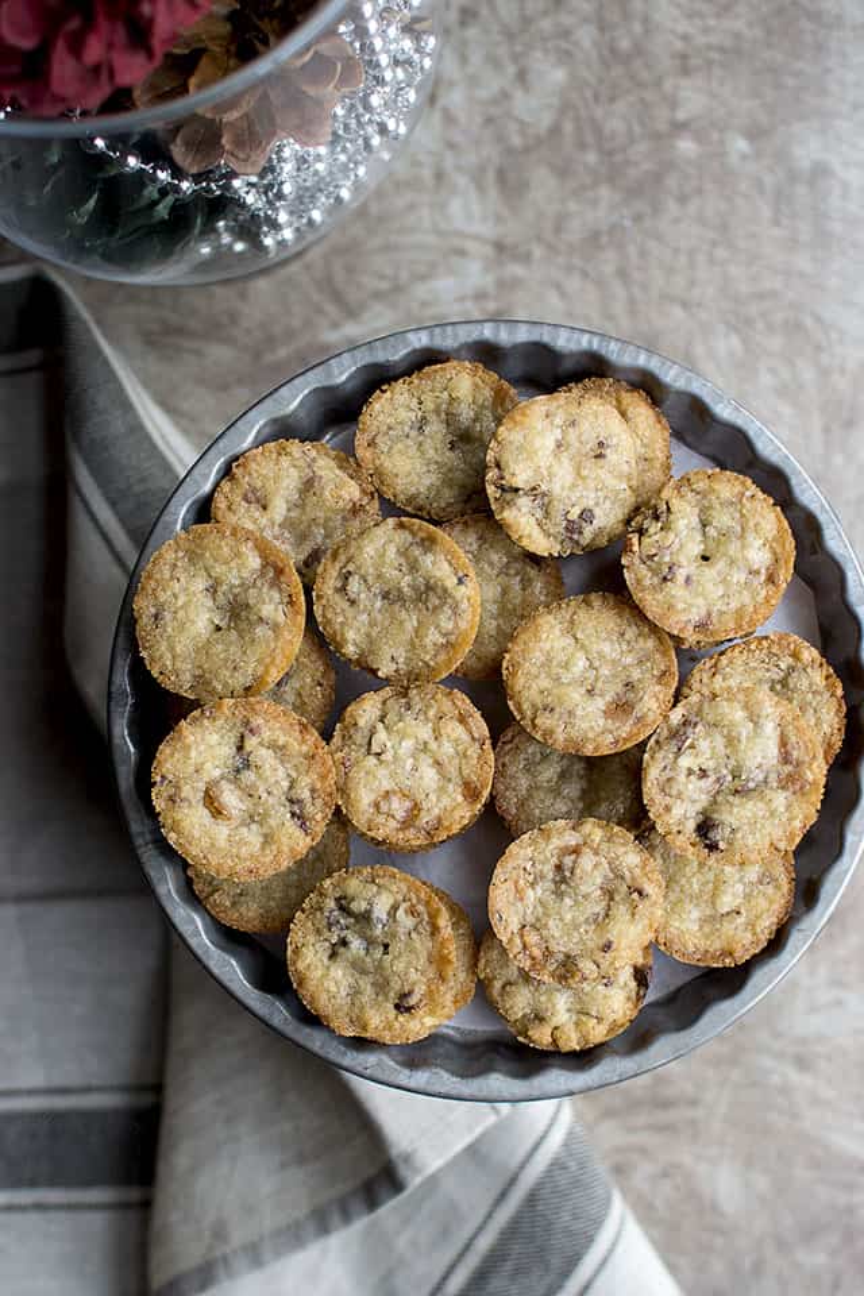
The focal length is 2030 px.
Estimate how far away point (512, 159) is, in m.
0.761
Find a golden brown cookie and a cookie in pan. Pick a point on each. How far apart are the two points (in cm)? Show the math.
Golden brown cookie: at (243, 789), depth ≈ 61.8 cm
Cookie in pan: at (219, 613), depth ≈ 62.0 cm
Gap across the image ≈ 5.4 cm
Depth gap = 62.0 - 61.8 = 0.2 cm
Distance = sqrt(gap across the image^2 + depth gap^2) = sqrt(5.4^2 + 0.2^2) = 5.4 cm
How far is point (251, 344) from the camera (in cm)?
75.9
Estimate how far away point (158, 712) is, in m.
0.647
